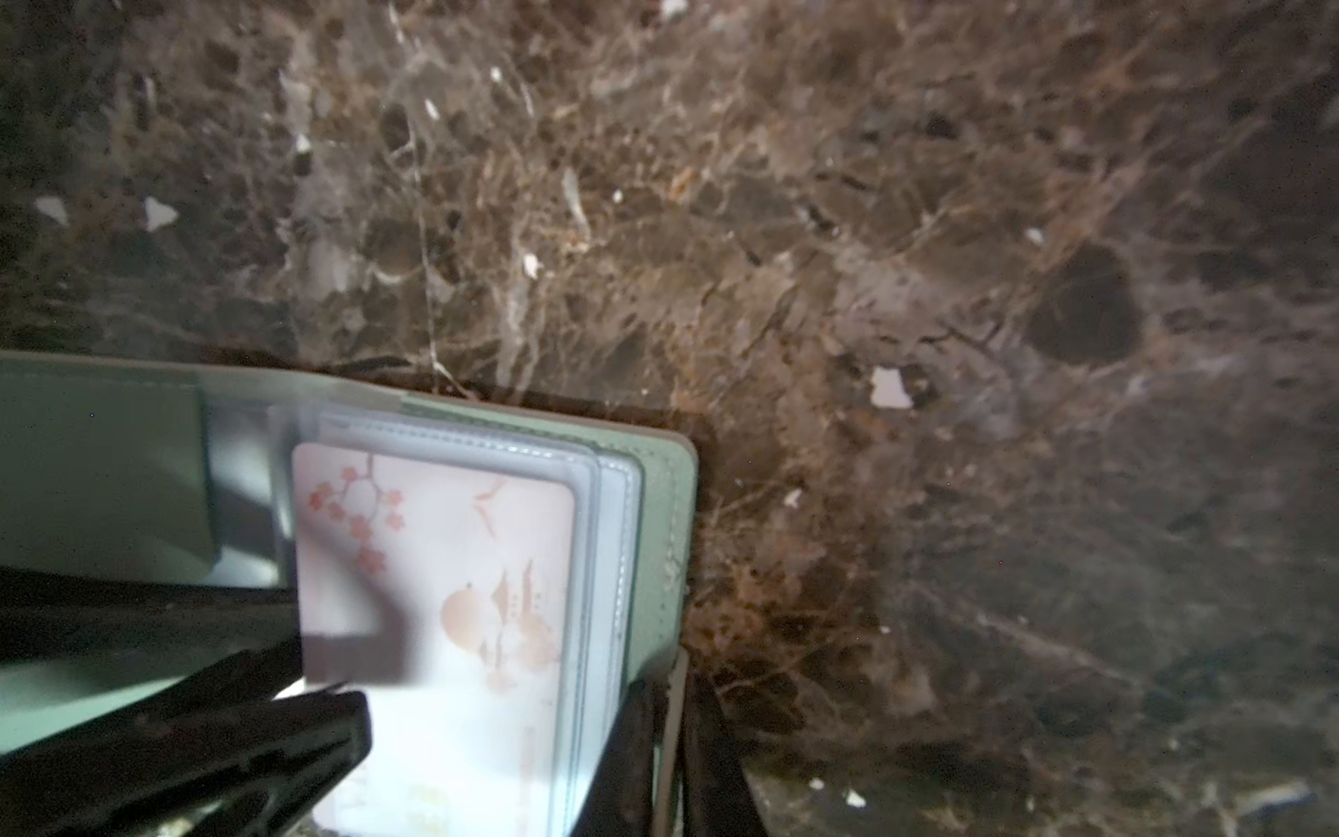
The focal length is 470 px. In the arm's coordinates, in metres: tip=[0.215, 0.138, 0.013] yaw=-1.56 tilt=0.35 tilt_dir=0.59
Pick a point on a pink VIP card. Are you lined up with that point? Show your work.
Pink VIP card: pixel (434, 550)
Where the gripper would land: (659, 703)
Gap right in the picture ≈ -0.043 m
Gap up in the picture ≈ 0.029 m
Picture right, in the arm's axes = (cos(yaw), sin(yaw)) = (cos(-1.56), sin(-1.56)) = (0.011, -1.000)
Picture up, in the arm's axes = (-sin(yaw), cos(yaw)) = (1.000, 0.011)
Move = gap right × picture right + gap up × picture up = -0.043 × (0.011, -1.000) + 0.029 × (1.000, 0.011) = (0.029, 0.043) m
New position = tip + move = (0.215, 0.138) + (0.029, 0.043) = (0.244, 0.181) m
Distance to move = √(0.029² + 0.043²) = 0.052 m
Lined up (within 0.02 m)? 0.052 ≥ 0.02, so no
